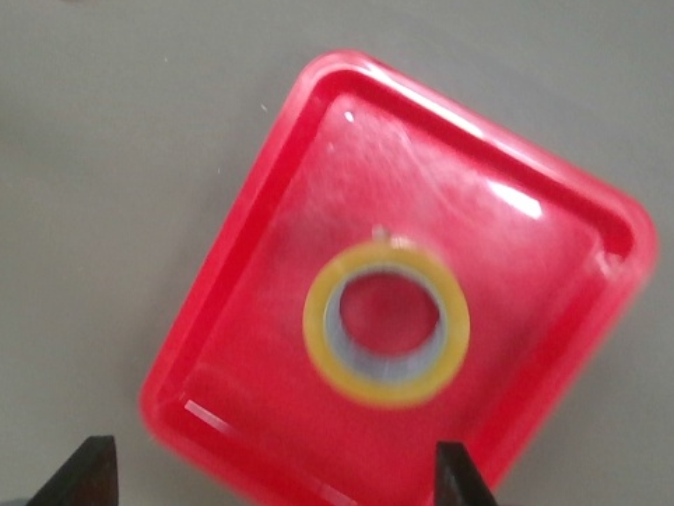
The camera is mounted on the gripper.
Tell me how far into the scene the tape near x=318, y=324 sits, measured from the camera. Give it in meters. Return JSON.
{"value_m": 0.387}
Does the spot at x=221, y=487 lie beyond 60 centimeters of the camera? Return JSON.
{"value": false}
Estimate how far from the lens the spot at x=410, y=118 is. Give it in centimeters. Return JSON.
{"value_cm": 38.3}
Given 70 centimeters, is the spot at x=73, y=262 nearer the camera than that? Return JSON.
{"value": true}
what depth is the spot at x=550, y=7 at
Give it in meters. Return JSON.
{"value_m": 0.368}
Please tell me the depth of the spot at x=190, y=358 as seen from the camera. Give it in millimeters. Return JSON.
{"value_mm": 433}
